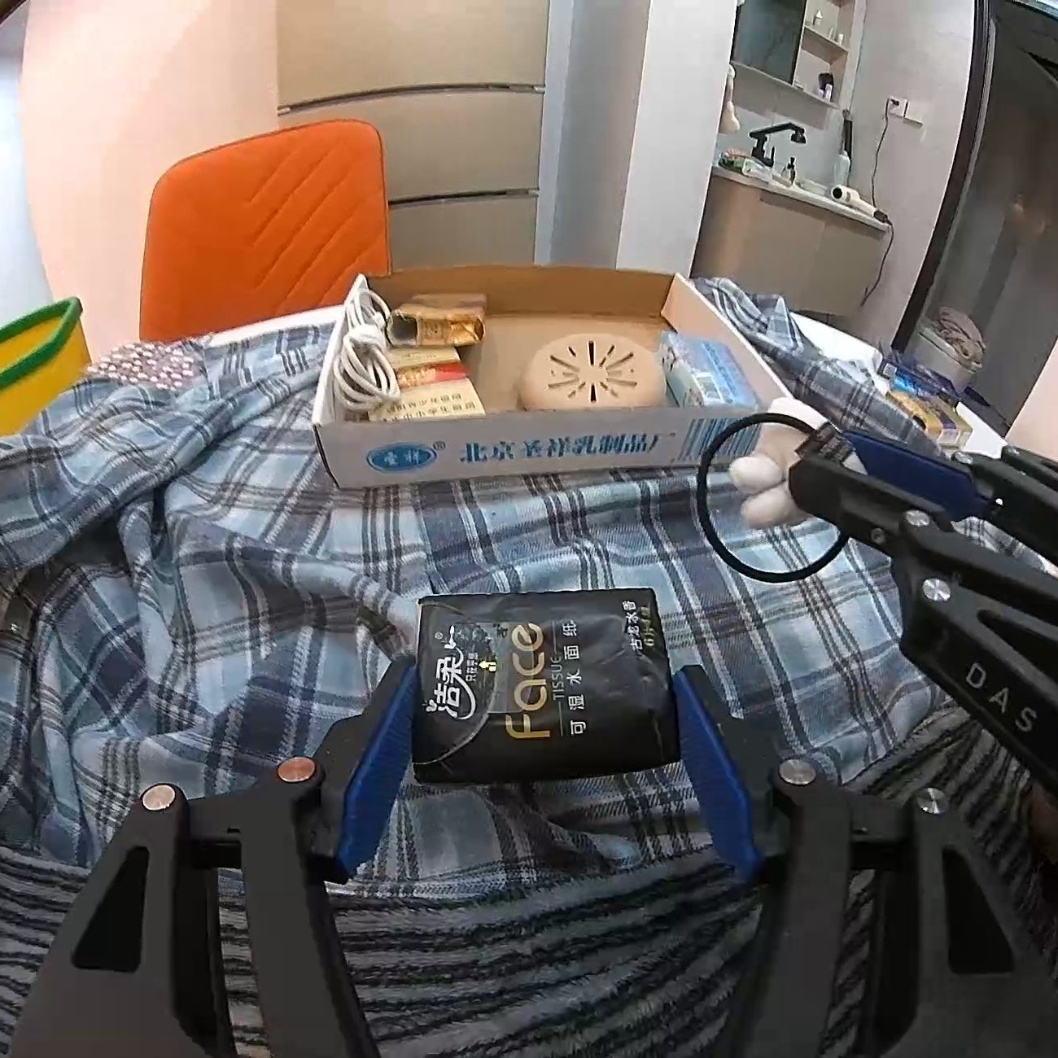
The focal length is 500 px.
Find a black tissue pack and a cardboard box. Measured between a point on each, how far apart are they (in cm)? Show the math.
Black tissue pack: pixel (550, 684), depth ≈ 11.2 cm
Cardboard box: pixel (536, 306), depth ≈ 34.1 cm
Offset across the image ≈ 20.7 cm
Depth offset = 34.1 − 11.2 = 22.9 cm
Distance = √(offset across the image² + depth offset²) = √(20.7² + 22.9²) = 30.9 cm
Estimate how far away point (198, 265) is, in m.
0.445
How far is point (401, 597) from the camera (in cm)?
16.6
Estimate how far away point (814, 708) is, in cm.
16.4
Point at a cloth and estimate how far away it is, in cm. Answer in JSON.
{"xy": [143, 589], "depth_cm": 15.0}
